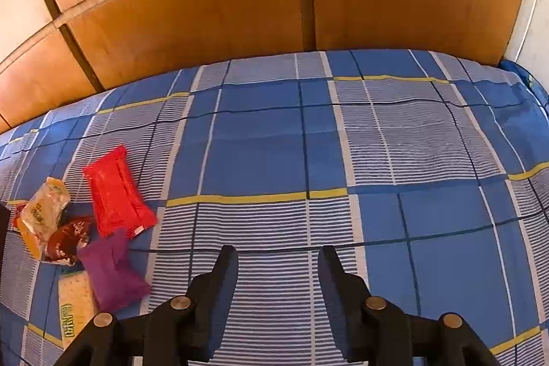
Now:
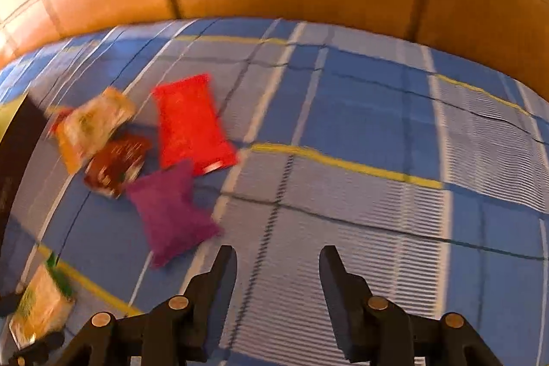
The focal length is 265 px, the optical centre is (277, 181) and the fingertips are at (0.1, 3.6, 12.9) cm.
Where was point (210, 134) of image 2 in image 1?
[131, 201]
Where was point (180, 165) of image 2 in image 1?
[115, 233]
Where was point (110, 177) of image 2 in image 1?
[64, 255]
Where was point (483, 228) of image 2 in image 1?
[404, 219]
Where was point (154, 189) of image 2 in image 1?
[100, 259]
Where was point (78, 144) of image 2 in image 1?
[35, 233]
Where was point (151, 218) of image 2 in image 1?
[99, 283]
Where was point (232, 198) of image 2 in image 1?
[158, 254]
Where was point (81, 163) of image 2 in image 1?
[41, 249]
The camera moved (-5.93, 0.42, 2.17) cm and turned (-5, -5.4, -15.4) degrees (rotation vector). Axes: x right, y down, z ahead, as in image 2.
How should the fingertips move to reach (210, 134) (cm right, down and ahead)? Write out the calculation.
In image 1: (131, 201)
Lens distortion: too large to triangulate
Estimated depth ≈ 21.5 cm
Right of the camera ≈ -5.6 cm
Down from the camera ≈ -3.9 cm
From the fingertips = (right, down, depth) - fingertips = (-5.6, -3.9, 21.5) - (0.1, 3.6, 12.9) = (-5.7, -7.5, 8.6) cm
Would the fingertips close on that exact spot? no
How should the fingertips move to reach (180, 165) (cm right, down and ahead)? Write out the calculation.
In image 1: (115, 233)
Lens distortion: too large to triangulate
Estimated depth ≈ 18.5 cm
Right of the camera ≈ -7.1 cm
Down from the camera ≈ -1.2 cm
From the fingertips = (right, down, depth) - fingertips = (-7.1, -1.2, 18.5) - (0.1, 3.6, 12.9) = (-7.2, -4.8, 5.6) cm
Would the fingertips close on that exact spot? no
